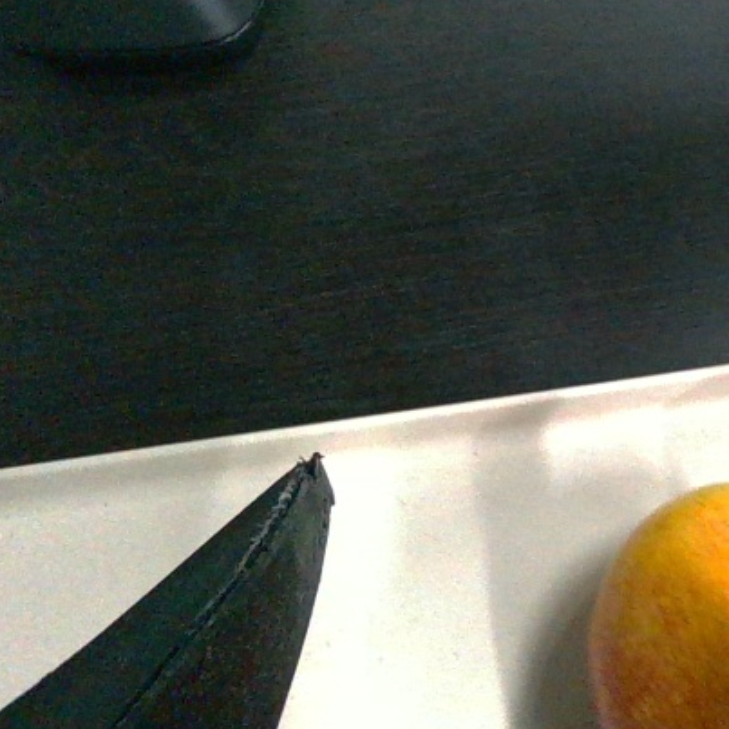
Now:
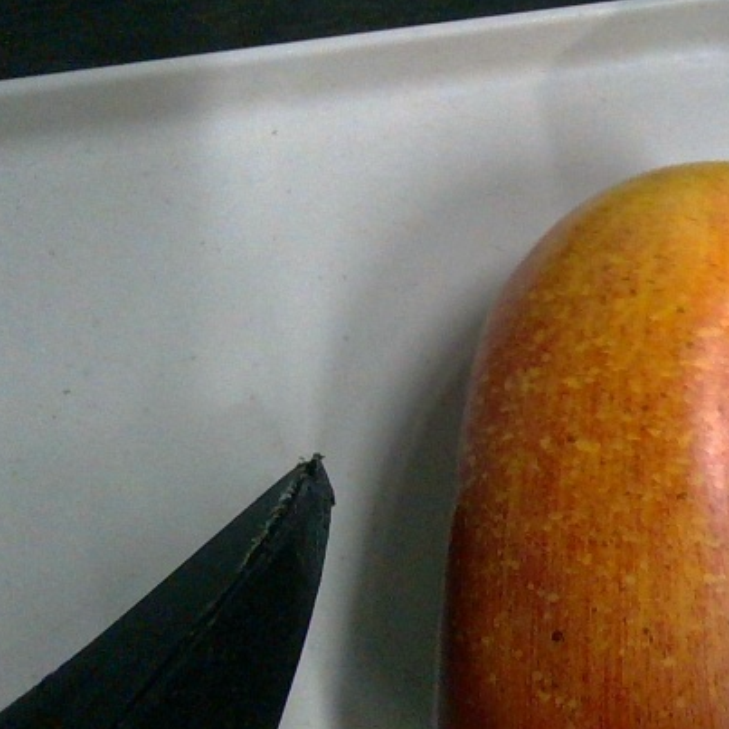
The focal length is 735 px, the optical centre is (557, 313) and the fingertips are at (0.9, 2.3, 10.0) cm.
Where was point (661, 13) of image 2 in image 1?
out of view
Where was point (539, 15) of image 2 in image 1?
[637, 382]
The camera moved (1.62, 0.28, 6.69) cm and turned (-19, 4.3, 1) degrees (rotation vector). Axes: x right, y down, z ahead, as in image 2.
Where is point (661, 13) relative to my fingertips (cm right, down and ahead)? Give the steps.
Match in image 1: out of view, so can't triangulate
Estimated depth ≈ 14.0 cm
Right of the camera = (x - centre x) * depth / focal length = (661 - 557) * 14.0 / 735 = 2.0 cm
Down from the camera = (y - centre y) * depth / focal length = (13 - 313) * 14.0 / 735 = -5.7 cm
Offset = (right, down, depth) - fingertips = (2.0, -5.7, 14.0) - (0.9, 2.3, 10.0) = (1.1, -8.0, 4.0) cm
Would closing now pinch that exact spot? no
